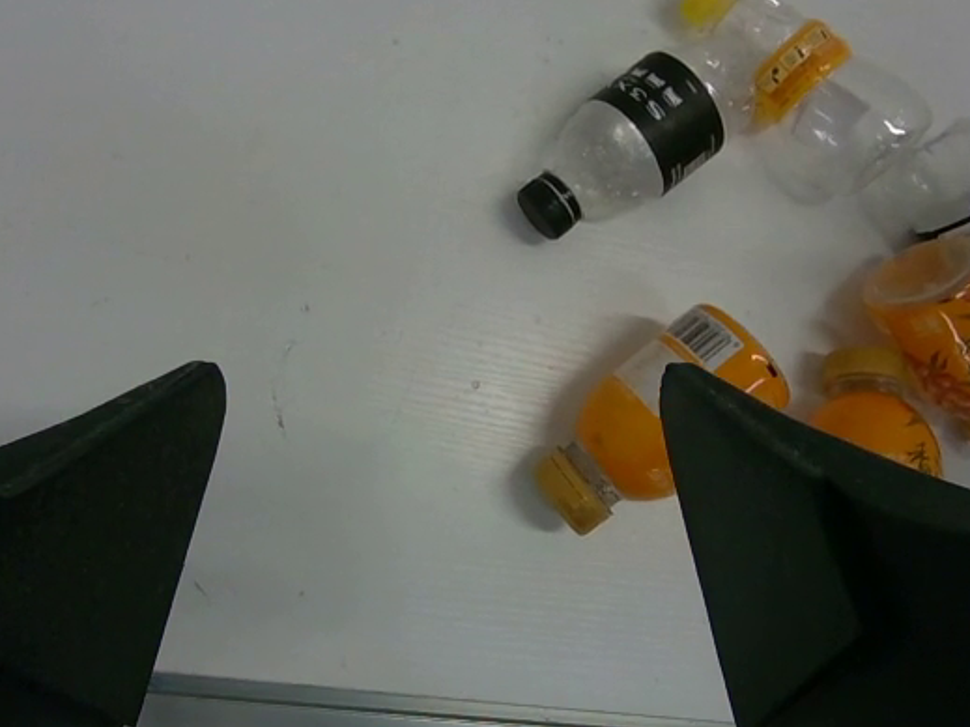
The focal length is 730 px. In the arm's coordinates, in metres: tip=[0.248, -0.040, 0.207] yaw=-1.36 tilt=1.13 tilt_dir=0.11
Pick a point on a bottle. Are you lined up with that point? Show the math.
Bottle: pixel (942, 298)
Going straight down, the gripper lands at: (372, 430)
Offset right in the picture ≈ 0.270 m
Offset up in the picture ≈ 0.061 m
Picture right, in the arm's axes = (cos(yaw), sin(yaw)) = (cos(-1.36), sin(-1.36)) = (0.209, -0.978)
Picture up, in the arm's axes = (-sin(yaw), cos(yaw)) = (0.978, 0.209)
Move = offset right × picture right + offset up × picture up = 0.270 × (0.209, -0.978) + 0.061 × (0.978, 0.209) = (0.116, -0.251) m
Target = tip + move = (0.248, -0.040) + (0.116, -0.251) = (0.364, -0.291) m
Length of the move = √(0.116² + (-0.251)²) = 0.277 m
Lined up (within 0.02 m)? 0.277 ≥ 0.02, so no
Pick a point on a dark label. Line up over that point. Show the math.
Dark label: pixel (656, 92)
Going straight down, the gripper lands at: (372, 430)
Offset right in the picture ≈ 0.129 m
Offset up in the picture ≈ 0.159 m
Picture right, in the arm's axes = (cos(yaw), sin(yaw)) = (cos(-1.36), sin(-1.36)) = (0.209, -0.978)
Picture up, in the arm's axes = (-sin(yaw), cos(yaw)) = (0.978, 0.209)
Move = offset right × picture right + offset up × picture up = 0.129 × (0.209, -0.978) + 0.159 × (0.978, 0.209) = (0.182, -0.093) m
Target = tip + move = (0.248, -0.040) + (0.182, -0.093) = (0.430, -0.133) m
Length of the move = √(0.182² + (-0.093)²) = 0.204 m
Lined up before the move (within 0.02 m)? 0.204 ≥ 0.02, so no
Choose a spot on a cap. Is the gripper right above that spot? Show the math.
Cap: pixel (548, 202)
Going straight down, the gripper lands at: (372, 430)
Offset right in the picture ≈ 0.080 m
Offset up in the picture ≈ 0.109 m
Picture right, in the arm's axes = (cos(yaw), sin(yaw)) = (cos(-1.36), sin(-1.36)) = (0.209, -0.978)
Picture up, in the arm's axes = (-sin(yaw), cos(yaw)) = (0.978, 0.209)
Move = offset right × picture right + offset up × picture up = 0.080 × (0.209, -0.978) + 0.109 × (0.978, 0.209) = (0.123, -0.055) m
Target = tip + move = (0.248, -0.040) + (0.123, -0.055) = (0.371, -0.095) m
Length of the move = √(0.123² + (-0.055)²) = 0.135 m
Lined up (within 0.02 m)? 0.135 ≥ 0.02, so no
